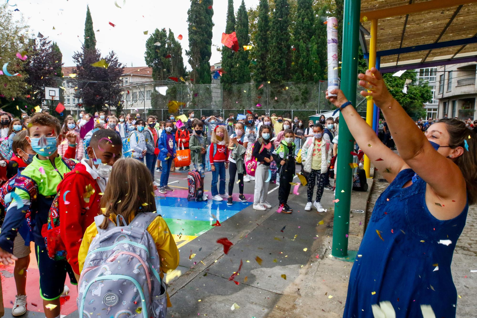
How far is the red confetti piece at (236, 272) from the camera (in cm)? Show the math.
Edges: (242, 260), (229, 280)
Real size ≈ 27.4 cm
Size in pixels = √((242 - 229)² + (280 - 260)²) = 24 px
Focal length ≈ 340 px
Distance = focal length × real size / size in pixels = 340 × 27.4 / 24 = 388.2 cm
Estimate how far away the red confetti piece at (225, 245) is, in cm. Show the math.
Edges: (217, 239), (227, 253)
Real size ≈ 24.8 cm
Size in pixels = √((227 - 217)² + (253 - 239)²) = 17 px
Distance = focal length × real size / size in pixels = 340 × 24.8 / 17 = 496.0 cm
